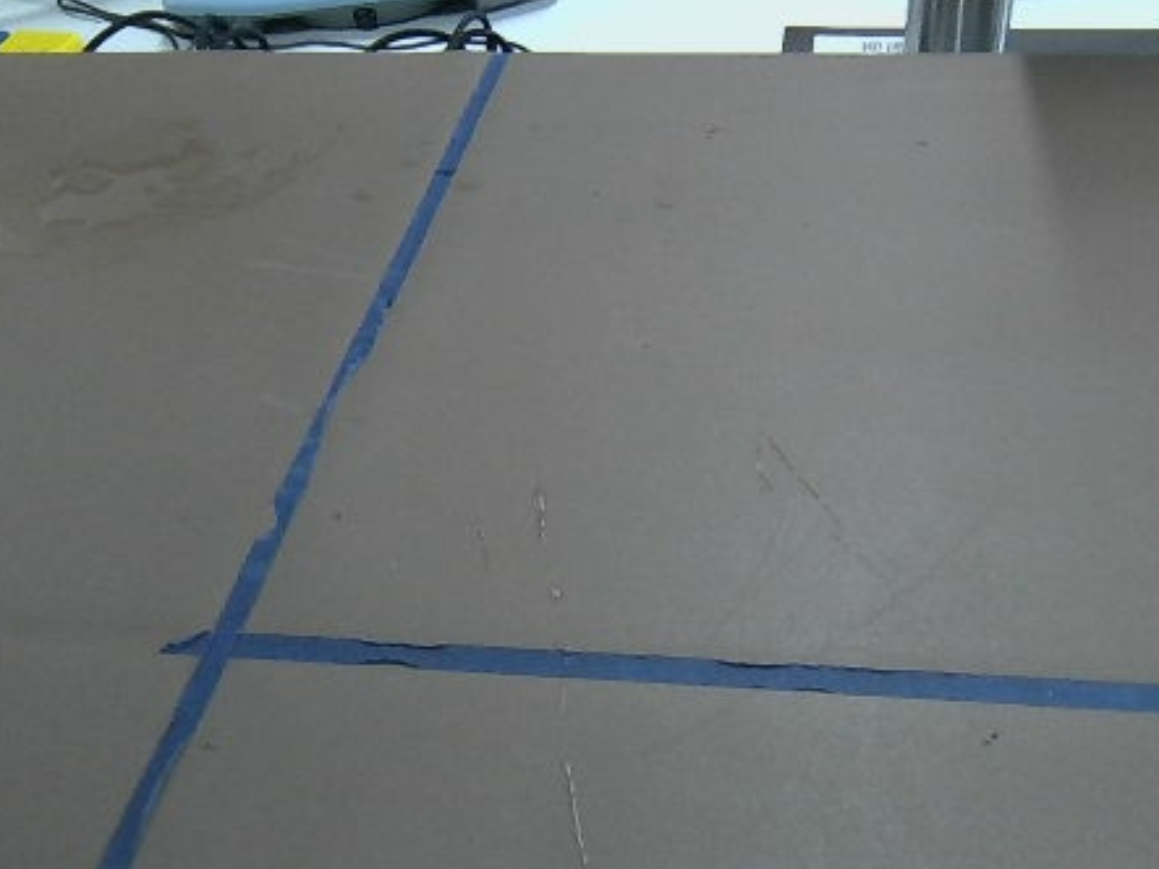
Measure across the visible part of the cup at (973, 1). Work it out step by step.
Real size: about 5.4 cm
Endpoints: (909, 1), (1011, 1)
Apparent size = 1011 - 909 = 102 px
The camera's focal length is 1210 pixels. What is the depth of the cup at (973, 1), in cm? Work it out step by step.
Depth = focal length * real size / apparent size = 1210 * 5.4 / 102 = 64.1 cm
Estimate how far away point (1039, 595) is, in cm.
38.5
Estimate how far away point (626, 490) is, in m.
0.424
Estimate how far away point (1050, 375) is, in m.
0.457
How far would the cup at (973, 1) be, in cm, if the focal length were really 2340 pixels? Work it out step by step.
Depth = focal length * real size / apparent size = 2340 * 5.4 / 102 = 123.9 cm
